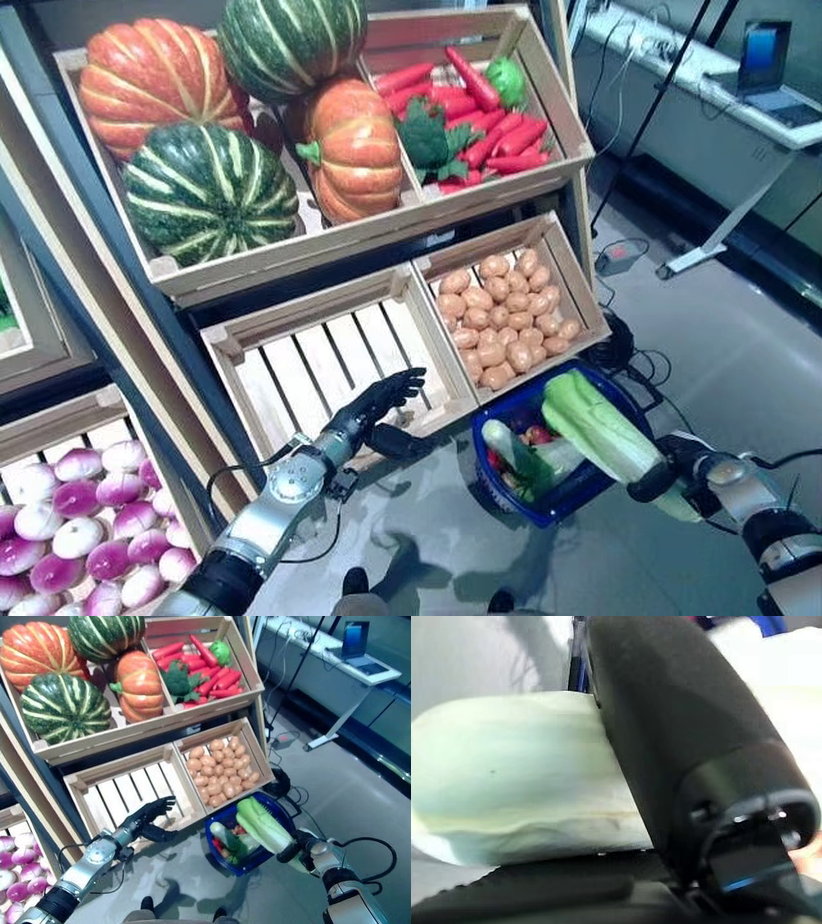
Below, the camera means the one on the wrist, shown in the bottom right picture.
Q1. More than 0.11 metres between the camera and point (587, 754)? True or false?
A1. False

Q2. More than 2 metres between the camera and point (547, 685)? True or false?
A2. False

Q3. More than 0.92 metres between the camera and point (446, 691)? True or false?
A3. False

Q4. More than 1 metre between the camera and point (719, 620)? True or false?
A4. False

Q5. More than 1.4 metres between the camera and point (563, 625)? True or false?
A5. False

